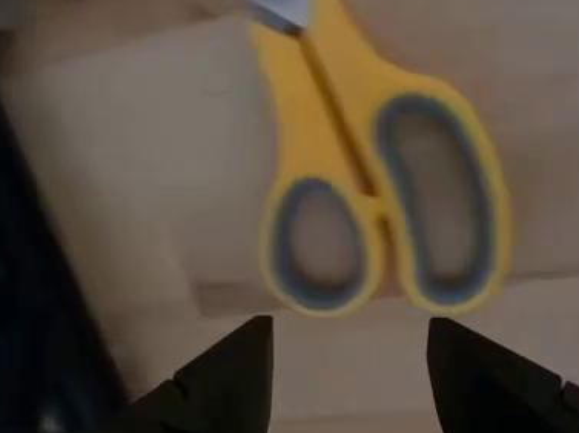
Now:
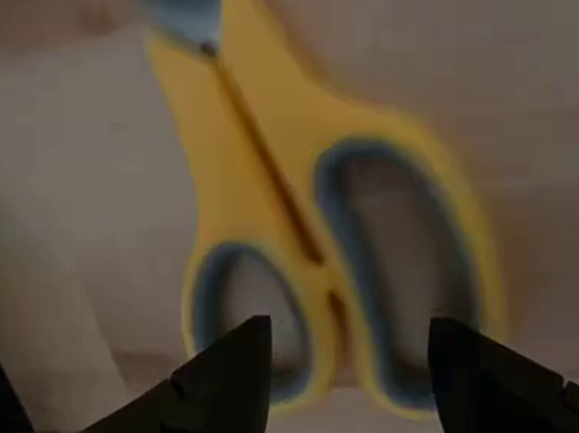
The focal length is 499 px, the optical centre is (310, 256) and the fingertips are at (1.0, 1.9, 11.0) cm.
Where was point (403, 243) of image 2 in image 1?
[438, 176]
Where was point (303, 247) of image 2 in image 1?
[362, 182]
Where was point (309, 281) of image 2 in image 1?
[365, 207]
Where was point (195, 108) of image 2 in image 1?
[285, 76]
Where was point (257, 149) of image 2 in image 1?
[330, 105]
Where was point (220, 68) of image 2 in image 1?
[303, 45]
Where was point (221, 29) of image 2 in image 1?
[308, 16]
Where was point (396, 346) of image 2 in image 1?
[432, 258]
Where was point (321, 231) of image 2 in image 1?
[377, 167]
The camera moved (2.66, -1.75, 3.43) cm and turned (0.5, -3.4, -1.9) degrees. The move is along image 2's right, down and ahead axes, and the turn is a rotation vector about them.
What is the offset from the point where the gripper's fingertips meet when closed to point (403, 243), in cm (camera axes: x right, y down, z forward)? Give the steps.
In image 1: (438, 176)
Lens distortion: small
Without the rotation = (438, 176) rotated by (-0.5, 3.4, 1.9) degrees = (472, 184)
Parallax in x = 472 − 403 = 69 px
Pixels from centre = 472 − 310 = 162 px
Depth = (focal length × move right − pixels from centre × move ahead) / parallax = (499 × 2.66 − 162 × 3.43) / 69 = (1327.34 − 555.66) / 69 = 771.68 / 69 = 11.2 cm
Right of the camera = (x − centre x) × depth / focal length = (403 − 310) × 11.2 / 499 = 2.1 cm
Down from the camera = (y − centre y) × depth / focal length = (243 − 256) × 11.2 / 499 = -0.3 cm
From the fingertips = (right, down, depth) − fingertips = (2.1, -0.3, 11.2) − (1.0, 1.9, 11.0) = (1.1, -2.2, 0.2) cm
Between the fingers? no
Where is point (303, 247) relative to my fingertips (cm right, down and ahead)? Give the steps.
In image 1: (362, 182)
Lens distortion: small
Without the rotation = (362, 182) rotated by (-0.5, 3.4, 1.9) degrees = (394, 188)
Parallax in x = 394 − 303 = 91 px
Pixels from centre = 394 − 310 = 84 px
Depth = (focal length × move right − pixels from centre × move ahead) / parallax = (499 × 2.66 − 84 × 3.43) / 91 = (1327.34 − 288.12) / 91 = 1039.22 / 91 = 11.4 cm
Right of the camera = (x − centre x) × depth / focal length = (303 − 310) × 11.4 / 499 = -0.2 cm
Down from the camera = (y − centre y) × depth / focal length = (247 − 256) × 11.4 / 499 = -0.2 cm
From the fingertips = (right, down, depth) − fingertips = (-0.2, -0.2, 11.4) − (1.0, 1.9, 11.0) = (-1.2, -2.1, 0.4) cm
Between the fingers? no
